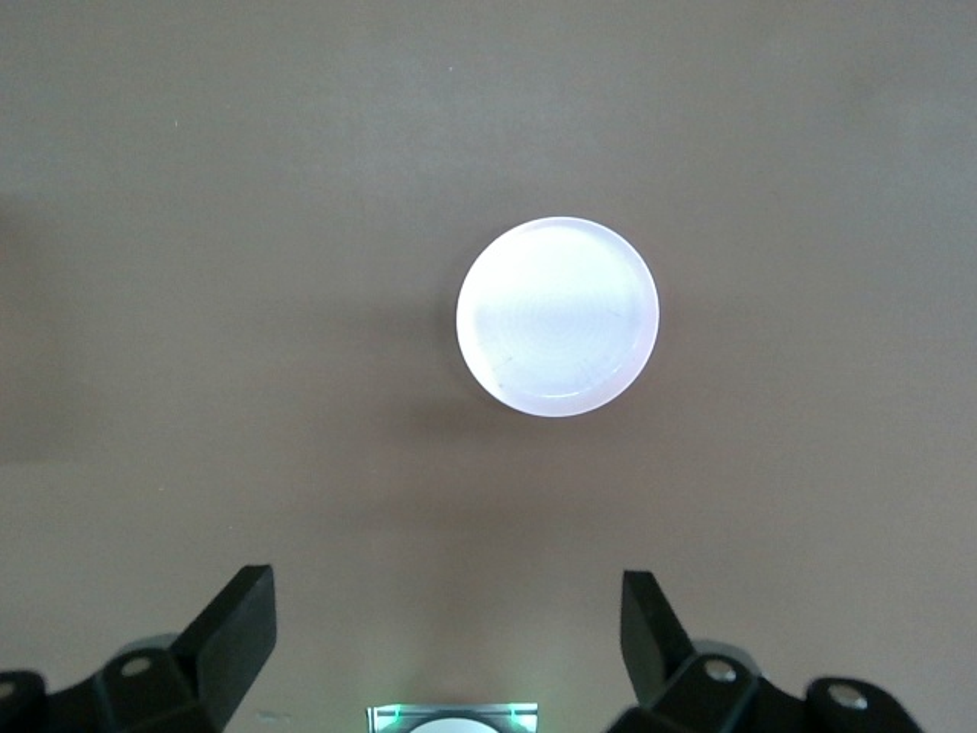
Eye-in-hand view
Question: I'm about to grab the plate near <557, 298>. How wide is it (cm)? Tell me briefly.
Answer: Maybe 18.5 centimeters.

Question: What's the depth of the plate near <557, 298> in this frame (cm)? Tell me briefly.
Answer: Maybe 54.6 centimeters.

